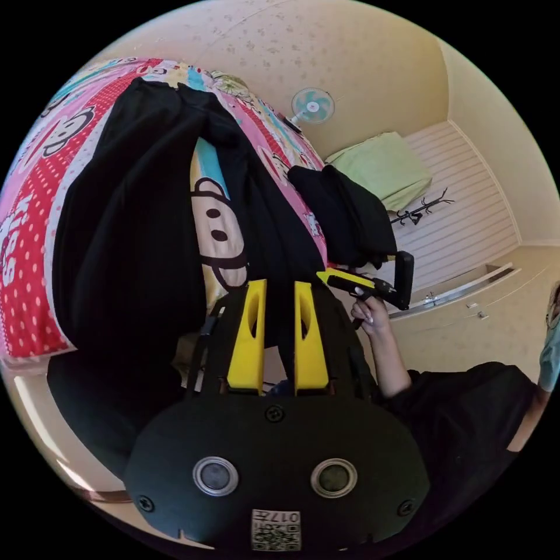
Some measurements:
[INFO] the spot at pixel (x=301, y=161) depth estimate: 0.7m.
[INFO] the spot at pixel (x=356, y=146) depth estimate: 1.6m.
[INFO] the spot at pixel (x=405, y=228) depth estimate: 1.8m.
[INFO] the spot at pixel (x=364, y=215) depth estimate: 0.4m.
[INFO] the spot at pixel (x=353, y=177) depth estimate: 1.7m.
